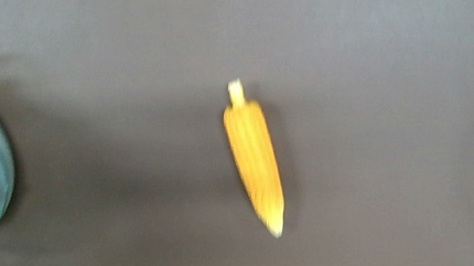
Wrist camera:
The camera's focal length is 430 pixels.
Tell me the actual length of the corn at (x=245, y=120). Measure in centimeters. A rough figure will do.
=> 22 centimeters
